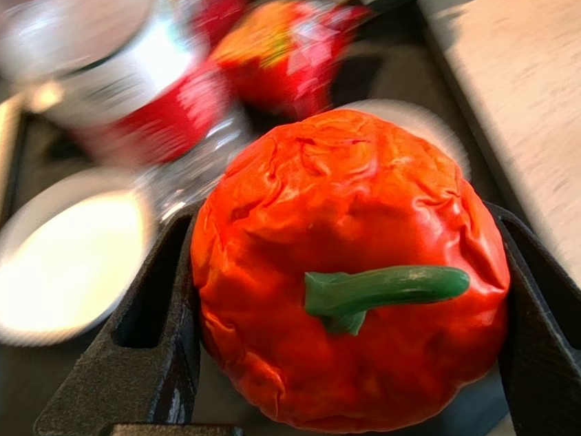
- Does the camera see the bottle at 141,90 from a shorter distance than the white plate at 65,255?
(A) No
(B) Yes
- (B)
- camera to the spot at pixel 71,90 distance pls
(A) 7in
(B) 4in
(C) 13in
(D) 2in
- (A)
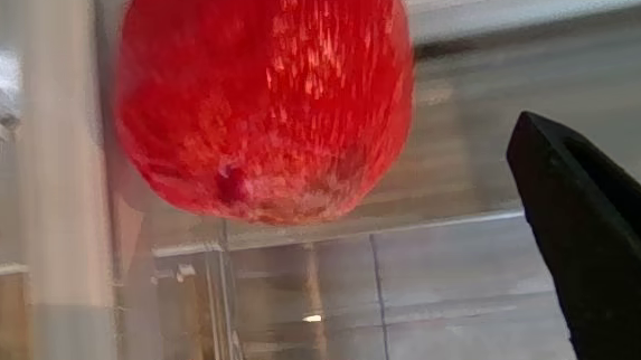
- Does the camera see the spot at pixel 133,219 from a shorter distance than the spot at pixel 267,144?
(A) Yes
(B) No
- (B)
- camera to the red fruit at 264,70 distance pls
(A) 6in
(B) 12in
- (A)
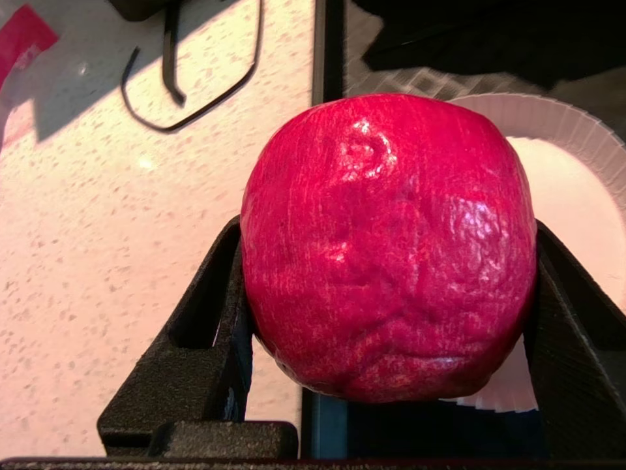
- camera to the speckled counter at 94,229 distance pls
(A) 9in
(B) 13in
- (A)
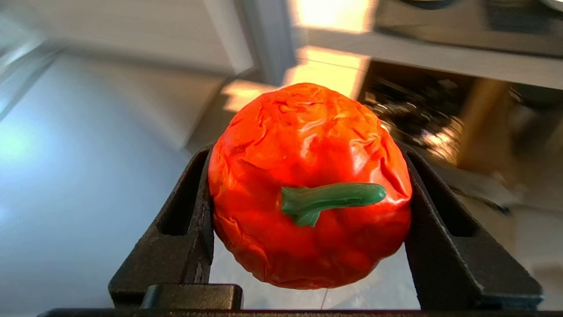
- camera to the spot at pixel 20,243 distance pls
(A) 25in
(B) 12in
(C) 3in
(D) 6in
- (A)
